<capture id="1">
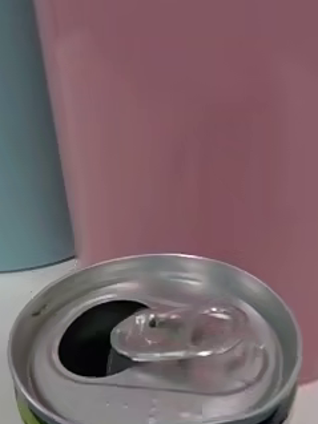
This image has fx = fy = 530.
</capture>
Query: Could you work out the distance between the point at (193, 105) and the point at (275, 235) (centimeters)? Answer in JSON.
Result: {"answer_cm": 5.2}
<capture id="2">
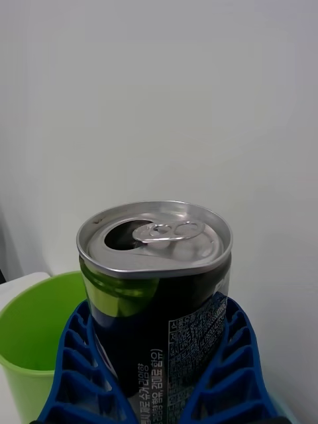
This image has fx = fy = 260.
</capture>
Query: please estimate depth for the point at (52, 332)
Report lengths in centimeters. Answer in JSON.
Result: {"answer_cm": 35.8}
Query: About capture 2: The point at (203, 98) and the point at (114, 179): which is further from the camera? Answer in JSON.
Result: {"answer": "point at (114, 179)"}
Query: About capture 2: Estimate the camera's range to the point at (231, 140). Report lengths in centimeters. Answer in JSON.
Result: {"answer_cm": 19.4}
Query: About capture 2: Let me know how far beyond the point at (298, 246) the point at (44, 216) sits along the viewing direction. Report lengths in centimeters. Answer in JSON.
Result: {"answer_cm": 45.1}
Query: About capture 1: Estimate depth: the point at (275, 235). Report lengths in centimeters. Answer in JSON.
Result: {"answer_cm": 18.0}
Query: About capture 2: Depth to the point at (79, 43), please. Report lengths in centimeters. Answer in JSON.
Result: {"answer_cm": 31.9}
